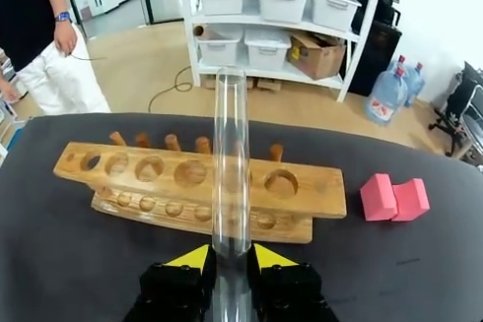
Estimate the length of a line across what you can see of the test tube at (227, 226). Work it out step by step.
Physical size ≈ 1.7 cm
Edges: (213, 226), (248, 226)
Size in the image = 248 - 213 = 35 px
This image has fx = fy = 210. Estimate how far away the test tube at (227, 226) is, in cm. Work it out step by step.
Depth = focal length · physical size / size in the image = 210 · 1.7 / 35 = 10.2 cm
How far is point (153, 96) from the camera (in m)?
1.508
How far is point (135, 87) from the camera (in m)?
1.591
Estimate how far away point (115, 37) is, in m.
2.381
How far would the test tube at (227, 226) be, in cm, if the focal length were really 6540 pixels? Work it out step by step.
Depth = focal length · physical size / size in the image = 6540 · 1.7 / 35 = 317.7 cm
